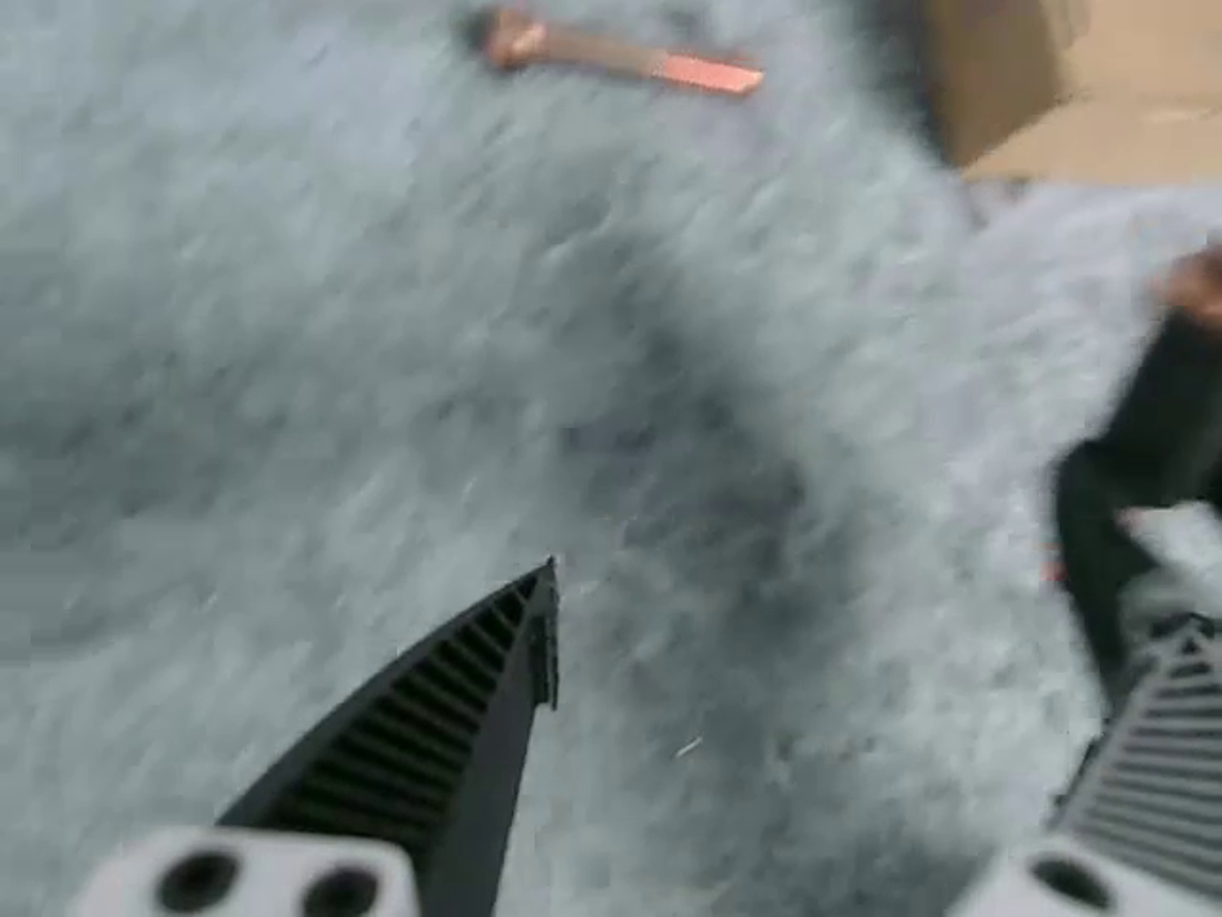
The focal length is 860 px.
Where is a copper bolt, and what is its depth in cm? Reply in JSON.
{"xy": [516, 39], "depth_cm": 21.9}
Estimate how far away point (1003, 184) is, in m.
0.26
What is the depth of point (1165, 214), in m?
0.27
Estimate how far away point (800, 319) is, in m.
0.24
